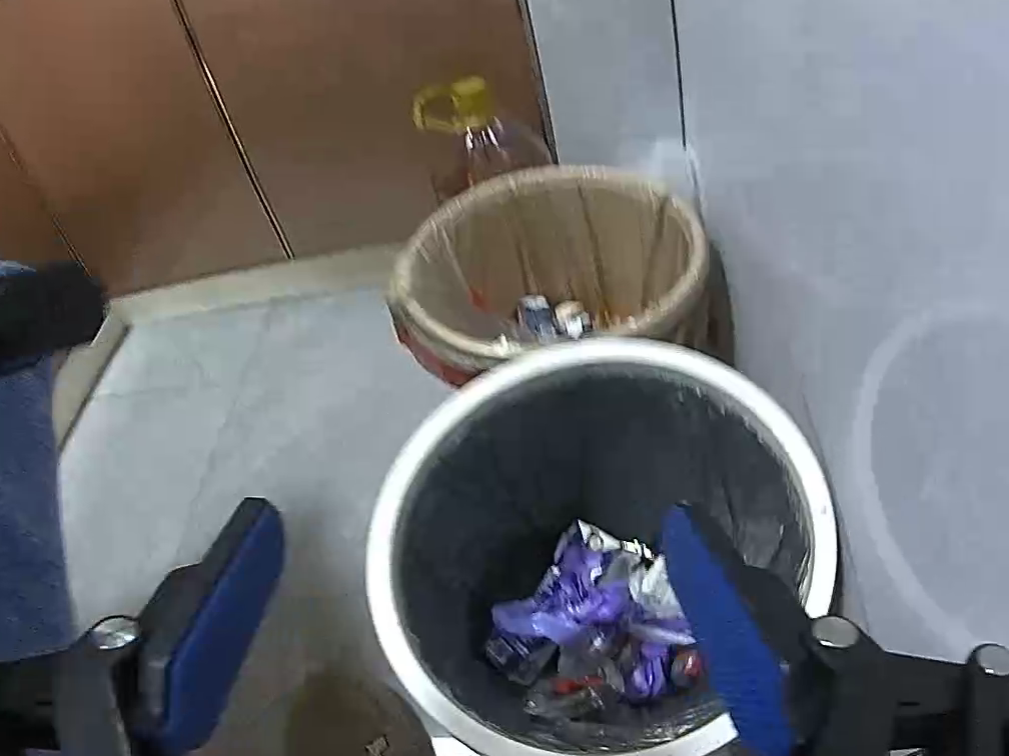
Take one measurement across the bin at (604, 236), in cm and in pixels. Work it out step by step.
True size: about 28.1 cm
Edge pixels: (388, 295), (708, 241)
Size in the image = sqrt((708 - 388)^2 + (295 - 241)^2) = 325 px
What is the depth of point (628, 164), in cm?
64.1
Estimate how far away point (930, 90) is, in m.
0.146
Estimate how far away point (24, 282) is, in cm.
10.1
